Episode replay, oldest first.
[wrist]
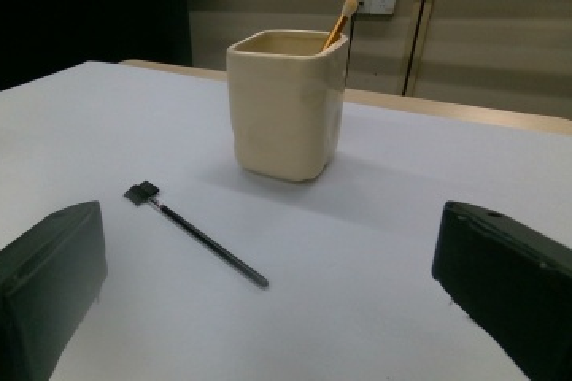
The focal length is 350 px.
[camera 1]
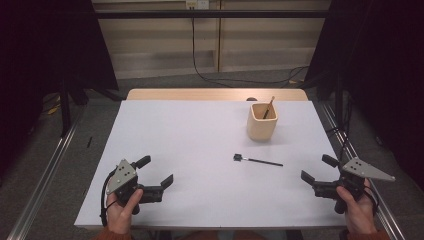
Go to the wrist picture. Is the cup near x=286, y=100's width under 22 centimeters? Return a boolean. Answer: True
